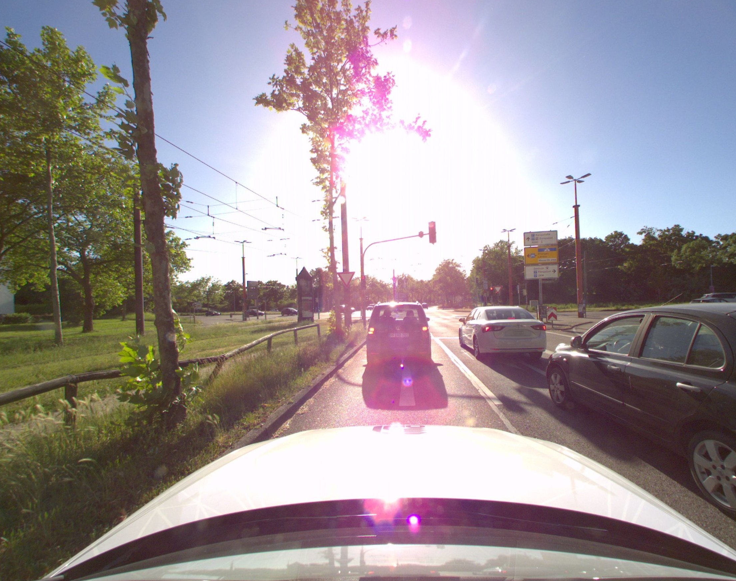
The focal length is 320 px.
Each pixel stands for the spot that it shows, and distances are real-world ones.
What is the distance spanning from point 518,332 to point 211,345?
1159cm

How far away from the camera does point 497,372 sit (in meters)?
6.88

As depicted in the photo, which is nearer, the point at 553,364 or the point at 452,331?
the point at 553,364

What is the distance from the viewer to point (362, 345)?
11840 millimetres

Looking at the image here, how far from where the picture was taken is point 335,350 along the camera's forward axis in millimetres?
9559

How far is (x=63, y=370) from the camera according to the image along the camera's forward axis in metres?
8.38

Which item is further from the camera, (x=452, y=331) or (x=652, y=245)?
(x=652, y=245)

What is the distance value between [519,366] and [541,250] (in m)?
16.9

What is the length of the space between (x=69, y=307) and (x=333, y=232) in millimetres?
40961

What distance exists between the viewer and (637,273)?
2295 inches

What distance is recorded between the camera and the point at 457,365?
7.68 m

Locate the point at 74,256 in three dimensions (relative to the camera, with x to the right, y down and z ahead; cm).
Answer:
(-2509, -285, 3002)

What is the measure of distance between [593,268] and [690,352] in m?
66.0

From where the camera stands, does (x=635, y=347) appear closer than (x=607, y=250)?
Yes

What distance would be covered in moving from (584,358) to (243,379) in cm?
510

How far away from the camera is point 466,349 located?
34.4 feet

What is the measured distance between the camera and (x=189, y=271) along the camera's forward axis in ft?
108

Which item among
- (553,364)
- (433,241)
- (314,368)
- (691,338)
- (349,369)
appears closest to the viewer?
(691,338)

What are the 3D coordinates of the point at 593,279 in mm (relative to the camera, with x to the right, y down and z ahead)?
(46376, -2176, 62442)

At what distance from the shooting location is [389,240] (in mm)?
17903

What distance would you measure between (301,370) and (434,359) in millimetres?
3453

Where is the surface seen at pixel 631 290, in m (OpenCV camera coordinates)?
(50.19, -0.05, 57.18)

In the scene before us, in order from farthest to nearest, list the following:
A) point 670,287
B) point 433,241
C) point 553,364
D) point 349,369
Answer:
1. point 670,287
2. point 433,241
3. point 349,369
4. point 553,364
